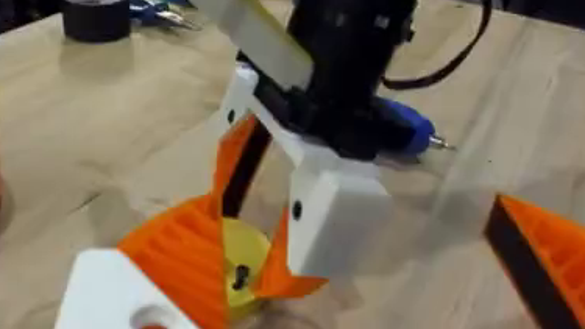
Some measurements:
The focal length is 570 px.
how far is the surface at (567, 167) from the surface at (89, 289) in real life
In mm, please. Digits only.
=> 520
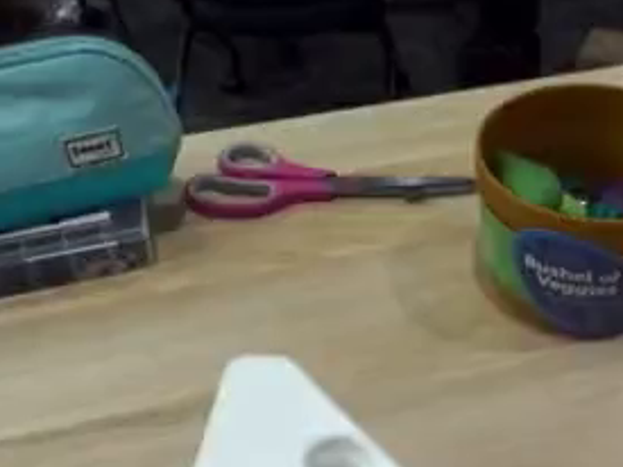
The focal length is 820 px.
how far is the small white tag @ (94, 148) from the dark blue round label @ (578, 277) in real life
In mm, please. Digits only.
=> 329
